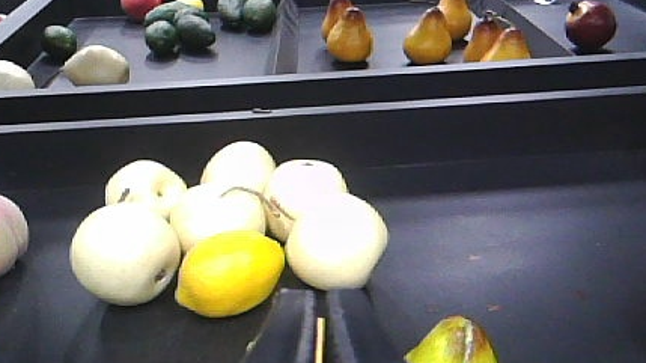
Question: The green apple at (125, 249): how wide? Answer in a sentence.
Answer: Measured across, the green apple at (125, 249) comes to 8.1 cm.

